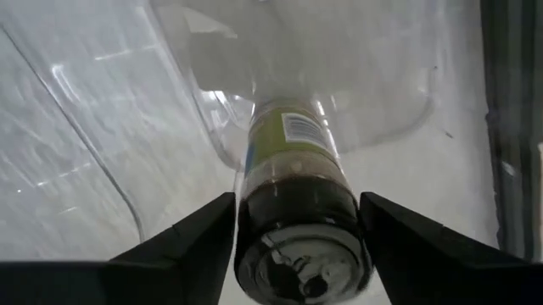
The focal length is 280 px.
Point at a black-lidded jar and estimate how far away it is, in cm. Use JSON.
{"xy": [302, 263], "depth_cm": 8.8}
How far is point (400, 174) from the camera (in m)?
0.20
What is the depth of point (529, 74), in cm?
15.4
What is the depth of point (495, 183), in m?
0.20
